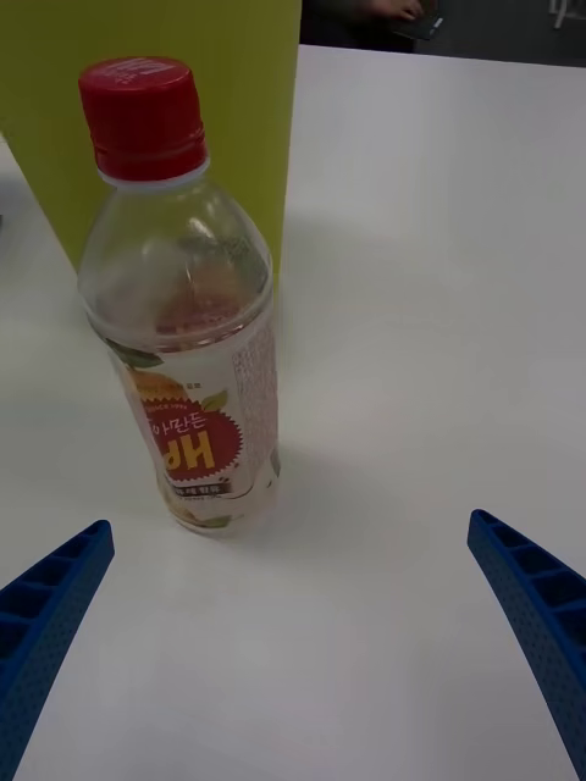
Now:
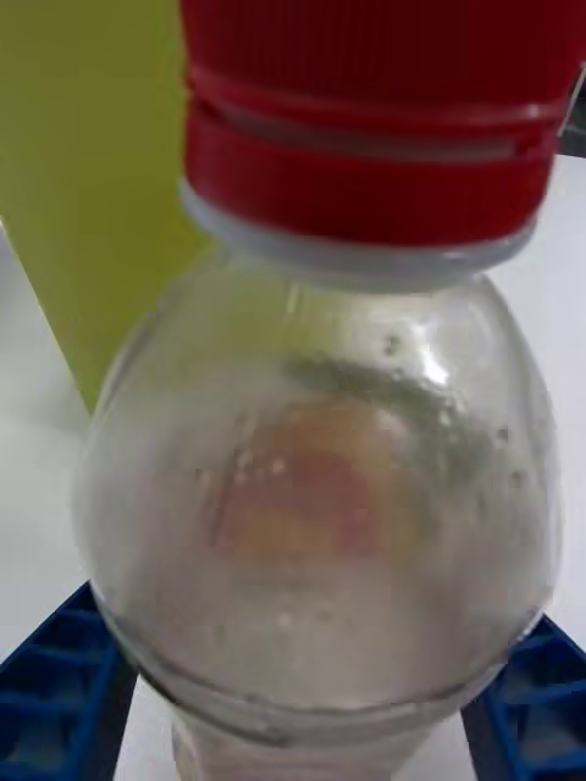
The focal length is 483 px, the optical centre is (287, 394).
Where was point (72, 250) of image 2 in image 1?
[74, 192]
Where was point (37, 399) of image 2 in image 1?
[57, 309]
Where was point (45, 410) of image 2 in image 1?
[65, 316]
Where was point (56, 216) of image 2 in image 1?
[61, 169]
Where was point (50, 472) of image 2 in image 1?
[75, 355]
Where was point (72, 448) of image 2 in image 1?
[88, 339]
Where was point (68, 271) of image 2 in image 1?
[73, 206]
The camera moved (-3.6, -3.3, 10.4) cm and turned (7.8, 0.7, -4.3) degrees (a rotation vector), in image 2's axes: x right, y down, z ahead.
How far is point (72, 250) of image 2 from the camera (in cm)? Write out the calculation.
In image 1: (74, 192)
Lens distortion: small
With the camera's turn undone = (74, 192) rotated by (-7.8, -0.7, 4.3) degrees = (90, 250)
Parallax in x = 90 - 72 = 18 px
Pixels from centre = 90 - 287 = -197 px
Depth = (focal length * move right - pixels from centre * move ahead) / parallax = (483 * (-3.6) - (-197) * 10.4) / 18 = (-1738.8 - (-2048.8)) / 18 = 310 / 18 = 17.2 cm
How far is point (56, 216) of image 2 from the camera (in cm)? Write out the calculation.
In image 1: (61, 169)
Lens distortion: small
With the camera's turn undone = (61, 169) rotated by (-7.8, -0.7, 4.3) degrees = (80, 228)
Parallax in x = 80 - 56 = 24 px
Pixels from centre = 80 - 287 = -207 px
Depth = (focal length * move right - pixels from centre * move ahead) / parallax = (483 * (-3.6) - (-207) * 10.4) / 24 = (-1738.8 - (-2152.8)) / 24 = 414 / 24 = 17.2 cm
